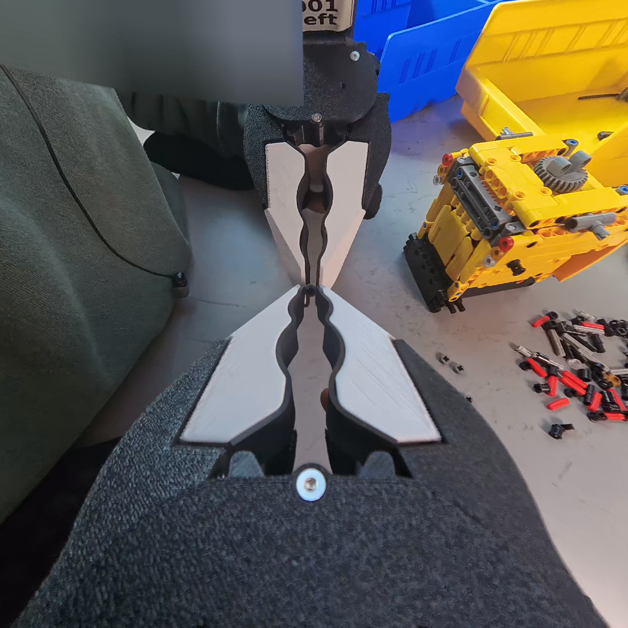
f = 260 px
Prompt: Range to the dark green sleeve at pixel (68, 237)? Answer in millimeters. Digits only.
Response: 161

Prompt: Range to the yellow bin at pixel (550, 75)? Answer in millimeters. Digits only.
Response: 366

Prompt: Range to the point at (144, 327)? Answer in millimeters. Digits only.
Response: 202

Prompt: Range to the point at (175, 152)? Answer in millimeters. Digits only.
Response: 317

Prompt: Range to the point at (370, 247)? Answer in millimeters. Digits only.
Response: 270

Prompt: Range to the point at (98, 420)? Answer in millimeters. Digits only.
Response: 190

